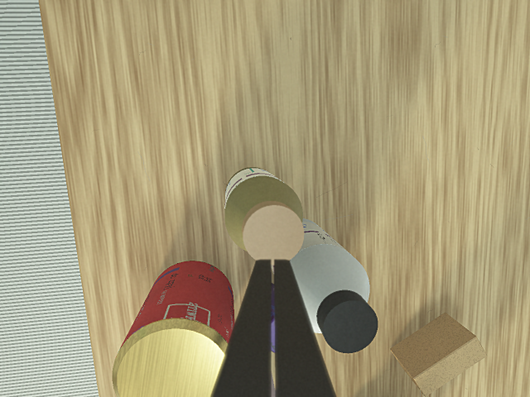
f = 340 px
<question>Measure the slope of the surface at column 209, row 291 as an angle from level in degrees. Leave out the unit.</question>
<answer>90</answer>
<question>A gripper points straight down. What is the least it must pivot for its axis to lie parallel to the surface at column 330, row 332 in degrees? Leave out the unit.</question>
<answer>90</answer>
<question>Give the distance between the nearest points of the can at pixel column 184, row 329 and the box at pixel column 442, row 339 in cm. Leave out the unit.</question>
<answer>17</answer>
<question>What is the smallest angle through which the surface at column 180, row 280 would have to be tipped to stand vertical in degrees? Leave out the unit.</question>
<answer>0</answer>
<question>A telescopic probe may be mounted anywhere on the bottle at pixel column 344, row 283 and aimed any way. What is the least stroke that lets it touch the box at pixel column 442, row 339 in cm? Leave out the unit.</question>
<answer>12</answer>
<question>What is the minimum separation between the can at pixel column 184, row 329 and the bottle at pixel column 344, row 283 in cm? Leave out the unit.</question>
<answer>4</answer>
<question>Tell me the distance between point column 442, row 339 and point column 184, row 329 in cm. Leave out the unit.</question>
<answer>25</answer>
